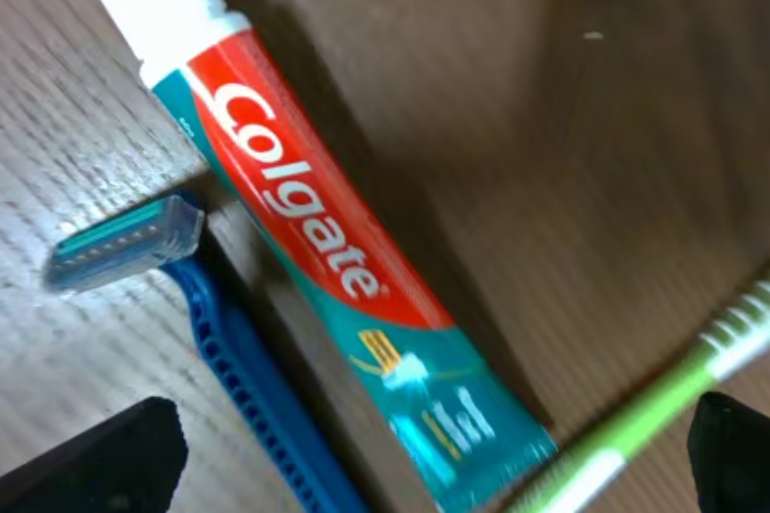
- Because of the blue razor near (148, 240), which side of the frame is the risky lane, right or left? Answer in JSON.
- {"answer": "left"}
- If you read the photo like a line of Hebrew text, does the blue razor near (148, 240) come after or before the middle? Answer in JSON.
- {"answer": "after"}
